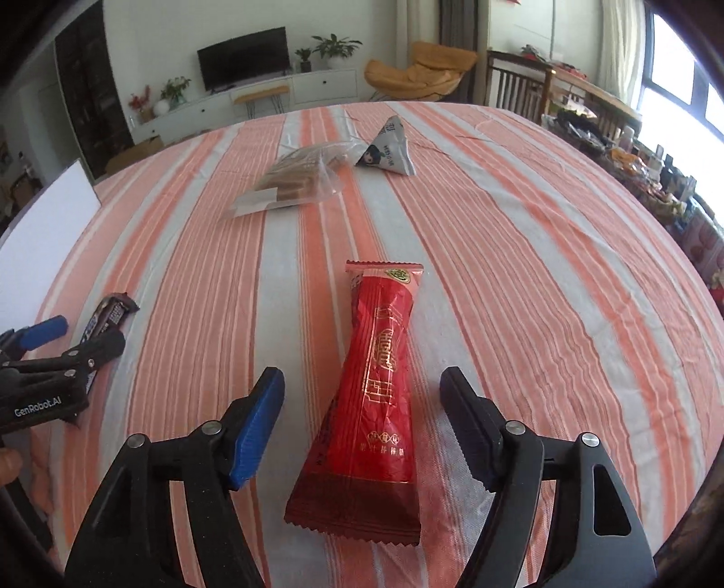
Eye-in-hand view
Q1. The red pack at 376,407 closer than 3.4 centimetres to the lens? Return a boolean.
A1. false

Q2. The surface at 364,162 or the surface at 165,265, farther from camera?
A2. the surface at 364,162

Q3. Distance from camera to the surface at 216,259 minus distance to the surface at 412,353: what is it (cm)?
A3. 4.9 centimetres

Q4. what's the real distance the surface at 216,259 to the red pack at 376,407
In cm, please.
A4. 15.5 centimetres

